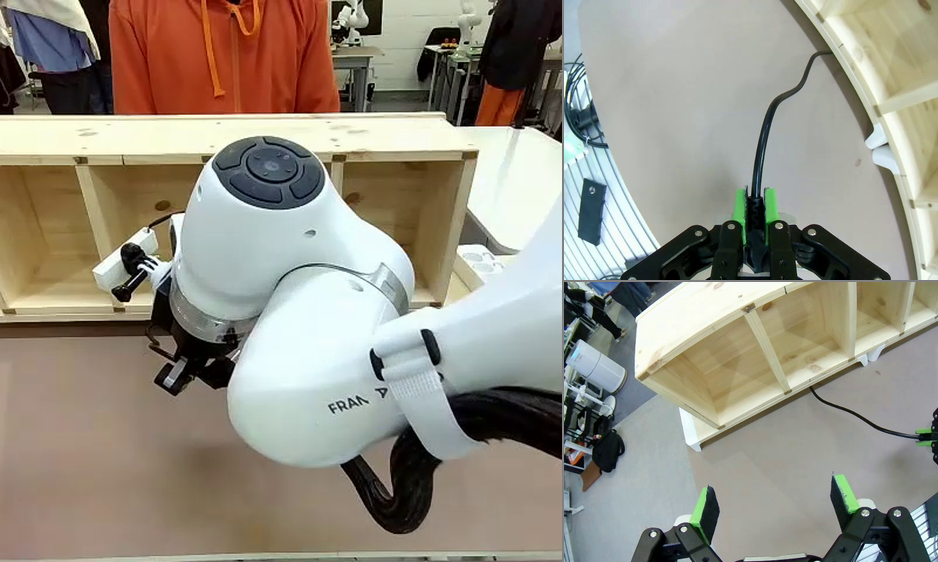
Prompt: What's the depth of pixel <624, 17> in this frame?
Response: 29.7 cm

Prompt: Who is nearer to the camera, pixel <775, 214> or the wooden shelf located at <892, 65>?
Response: pixel <775, 214>

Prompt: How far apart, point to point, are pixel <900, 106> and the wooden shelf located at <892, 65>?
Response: 12.0 cm

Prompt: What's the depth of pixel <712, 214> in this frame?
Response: 29.4 cm

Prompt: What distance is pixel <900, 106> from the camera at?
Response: 25.1 cm

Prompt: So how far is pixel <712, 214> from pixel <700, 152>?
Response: 9.2 cm

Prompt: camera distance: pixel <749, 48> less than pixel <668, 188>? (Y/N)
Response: N

